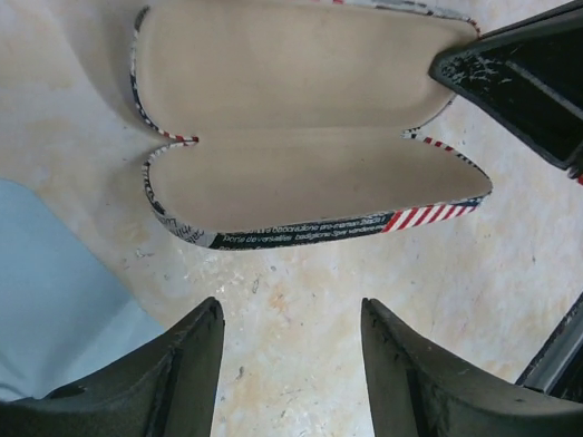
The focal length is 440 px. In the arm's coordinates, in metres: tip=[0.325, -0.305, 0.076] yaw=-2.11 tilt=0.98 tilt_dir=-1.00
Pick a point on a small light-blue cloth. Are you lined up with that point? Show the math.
Small light-blue cloth: at (30, 314)
Where the gripper would land if lowered vertically: (218, 293)
Error right in the image ~ -0.076 m
Error up in the image ~ -0.002 m
Image right, in the arm's axes = (cos(yaw), sin(yaw)) = (cos(-2.11), sin(-2.11)) = (-0.513, -0.858)
Image up, in the arm's axes = (-sin(yaw), cos(yaw)) = (0.858, -0.513)
Move = error right * image right + error up * image up = -0.076 * (-0.513, -0.858) + (-0.002) * (0.858, -0.513) = (0.037, 0.066) m
New position = tip + move = (0.325, -0.305) + (0.037, 0.066) = (0.362, -0.239) m
Distance to move = sqrt(0.037**2 + 0.066**2) = 0.076 m
Lined up (within 0.02 m)? 0.076 >= 0.02, so no
